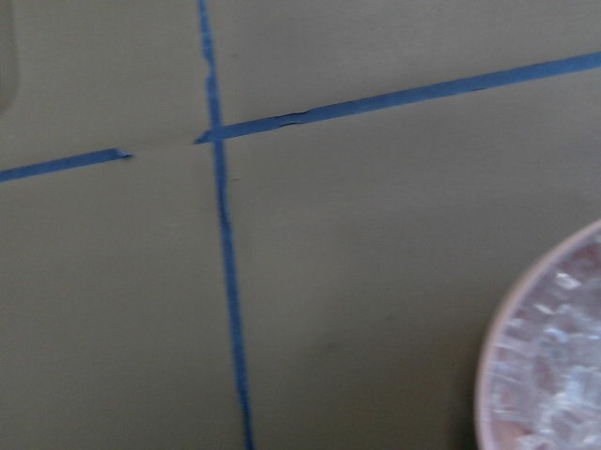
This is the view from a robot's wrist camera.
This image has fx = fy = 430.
I'd like the distance from the camera to the surface at <99, 164>. Report lengths in cm.
Around 35.8 centimeters

Next, the distance between the surface at <99, 164> and the surface at <244, 247>. Report lengths in cm.
Around 14.3 centimeters

Please compare the surface at <504, 371> and the surface at <244, 247> and say which is nearer to the camera.
The surface at <504, 371>

Tell me the distance from the viewpoint to the surface at <484, 107>. Report lengths in cm.
Around 30.0 centimeters

what is distance of the surface at <549, 131> to the camera
Report lengths in cm.
Around 29.1 centimeters

Distance of the surface at <164, 110> from the lens (cm)?
Around 34.7 centimeters

Need depth of the surface at <171, 339> from the camera. Report lengths in cm.
Around 34.3 centimeters

